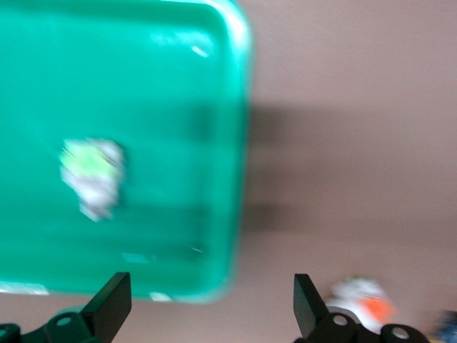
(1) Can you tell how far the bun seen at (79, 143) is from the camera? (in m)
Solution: I can't tell, because I don't see any bun.
